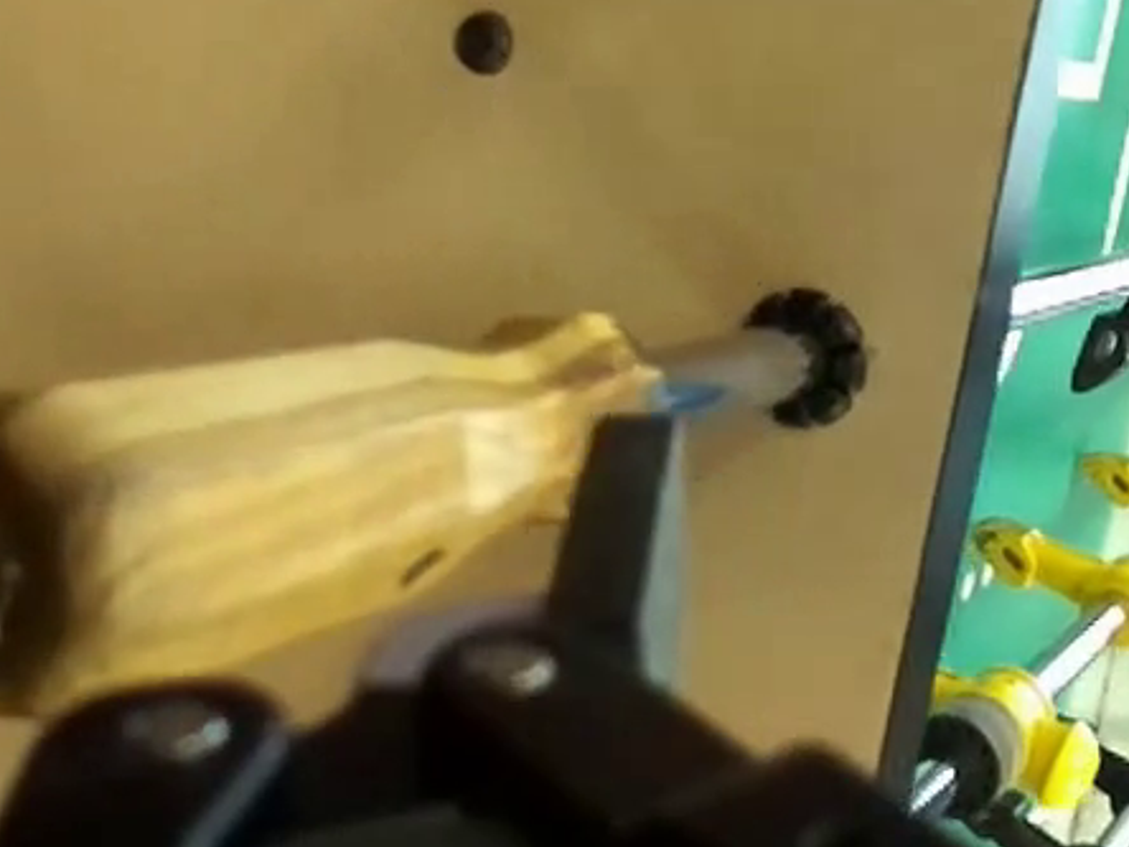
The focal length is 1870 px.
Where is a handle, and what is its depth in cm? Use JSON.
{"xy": [130, 527], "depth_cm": 18.5}
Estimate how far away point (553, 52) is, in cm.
39.9
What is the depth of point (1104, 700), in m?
1.120
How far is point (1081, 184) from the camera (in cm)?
84.8
